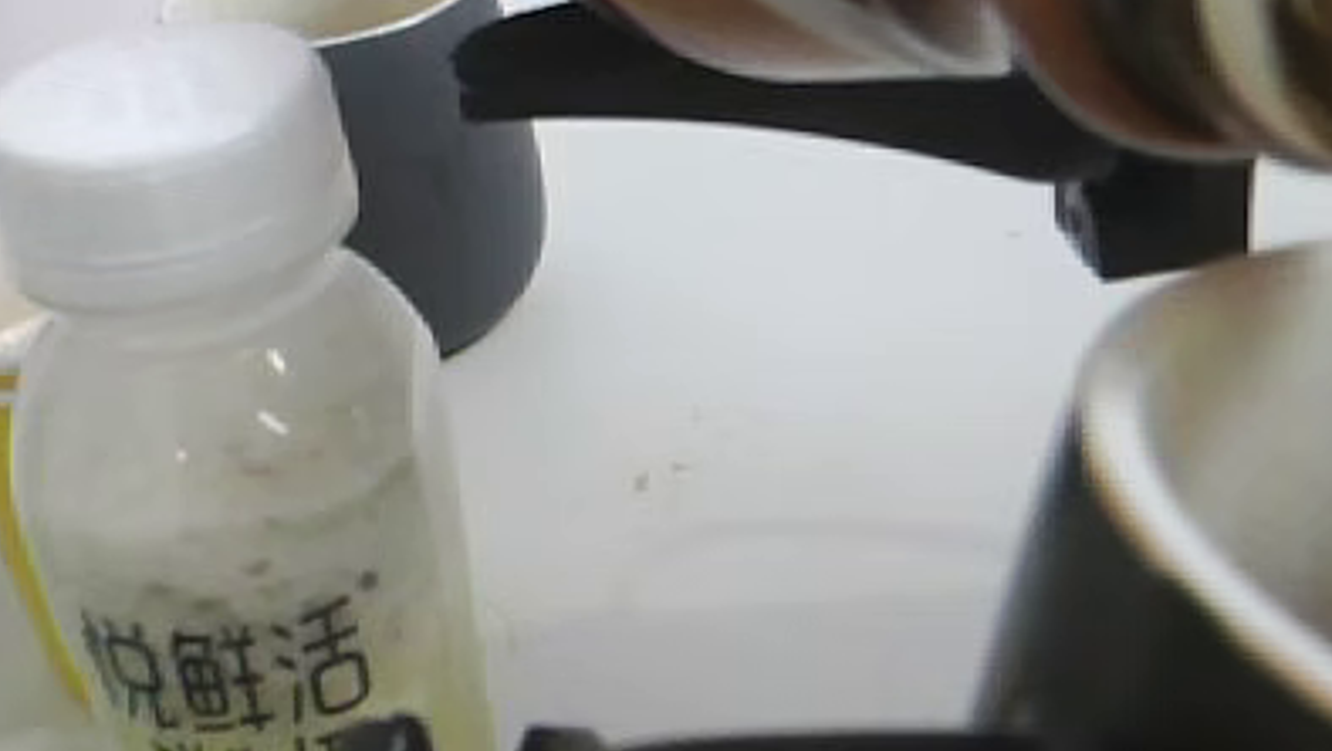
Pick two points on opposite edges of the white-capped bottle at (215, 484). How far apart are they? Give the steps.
True span ≈ 5.2 cm
Endpoints: (24, 533), (447, 427)
Apparent span = √((447 - 24)² + (533 - 427)²) = 436 px
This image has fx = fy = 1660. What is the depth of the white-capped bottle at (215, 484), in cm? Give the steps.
Distance = focal length · true span / apparent span = 1660 · 5.2 / 436 = 19.8 cm
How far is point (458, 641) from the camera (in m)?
0.21
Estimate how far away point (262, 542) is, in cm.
18.6
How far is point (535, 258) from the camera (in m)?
0.42
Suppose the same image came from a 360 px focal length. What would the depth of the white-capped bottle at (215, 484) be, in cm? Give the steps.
Distance = focal length · true span / apparent span = 360 · 5.2 / 436 = 4.3 cm
